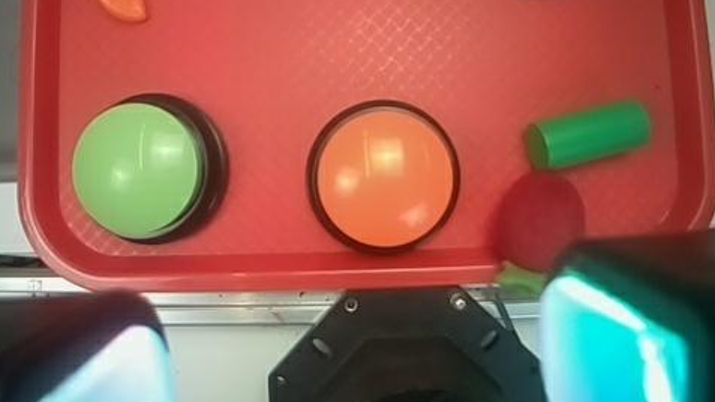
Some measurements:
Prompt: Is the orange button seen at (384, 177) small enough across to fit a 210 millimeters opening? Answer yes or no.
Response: Yes

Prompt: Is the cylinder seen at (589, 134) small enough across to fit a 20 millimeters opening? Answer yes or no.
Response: No

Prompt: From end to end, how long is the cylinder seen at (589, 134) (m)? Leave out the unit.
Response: 0.072

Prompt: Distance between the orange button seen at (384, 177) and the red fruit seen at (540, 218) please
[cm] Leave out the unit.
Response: 8.7

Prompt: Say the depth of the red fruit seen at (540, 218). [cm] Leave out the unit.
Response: 26.6

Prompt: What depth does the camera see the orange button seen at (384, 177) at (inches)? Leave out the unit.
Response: 10.8

